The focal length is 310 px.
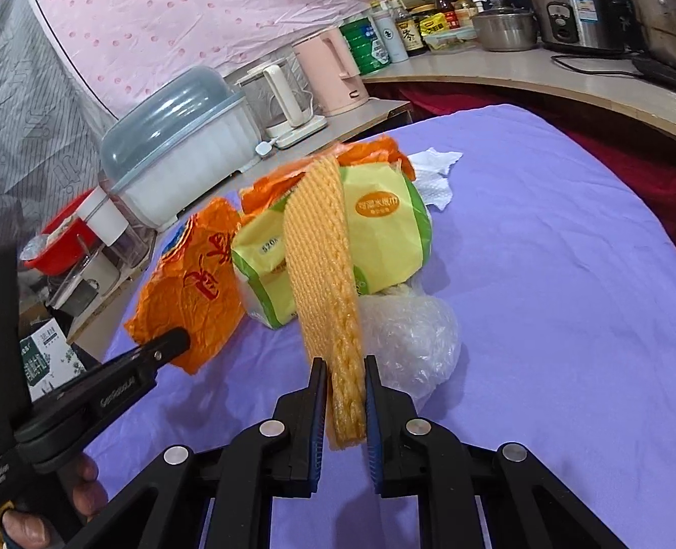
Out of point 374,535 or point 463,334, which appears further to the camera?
point 463,334

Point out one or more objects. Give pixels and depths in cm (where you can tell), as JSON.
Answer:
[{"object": "yellow foam net sleeve", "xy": [327, 265]}, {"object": "white tissue", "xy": [436, 174], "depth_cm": 29.2}, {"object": "yellow-green tissue pack", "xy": [388, 224], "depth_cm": 15.3}, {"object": "clear plastic bag", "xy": [413, 335]}]

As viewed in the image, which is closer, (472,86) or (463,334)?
(463,334)

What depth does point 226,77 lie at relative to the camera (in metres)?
0.753

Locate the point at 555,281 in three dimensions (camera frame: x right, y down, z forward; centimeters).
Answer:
(15.1, 0.3, 18.0)

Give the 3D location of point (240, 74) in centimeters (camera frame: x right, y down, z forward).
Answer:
(-29.3, -60.2, 76.6)

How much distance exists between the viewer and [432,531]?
1.65 inches

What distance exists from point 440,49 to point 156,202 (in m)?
0.878

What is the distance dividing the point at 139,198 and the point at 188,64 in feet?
1.401

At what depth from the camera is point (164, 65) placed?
641 millimetres

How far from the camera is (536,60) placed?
18.05 inches

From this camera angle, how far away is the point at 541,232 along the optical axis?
0.701 ft

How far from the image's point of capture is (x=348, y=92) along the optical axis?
2.431ft

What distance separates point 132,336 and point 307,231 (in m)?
0.141

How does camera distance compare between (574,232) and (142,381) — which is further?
(574,232)

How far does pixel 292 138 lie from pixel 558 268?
667 mm

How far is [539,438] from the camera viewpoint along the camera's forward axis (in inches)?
4.79

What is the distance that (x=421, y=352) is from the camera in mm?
142
